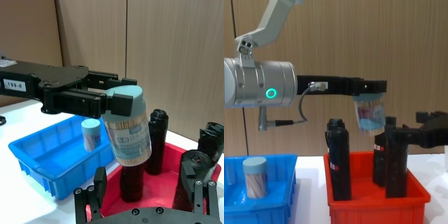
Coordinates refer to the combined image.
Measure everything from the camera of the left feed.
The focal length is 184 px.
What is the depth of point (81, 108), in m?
0.15
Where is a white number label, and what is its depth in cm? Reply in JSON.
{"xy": [13, 85], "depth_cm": 17.0}
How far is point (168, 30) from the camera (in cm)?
53.4
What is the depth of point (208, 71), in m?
0.50
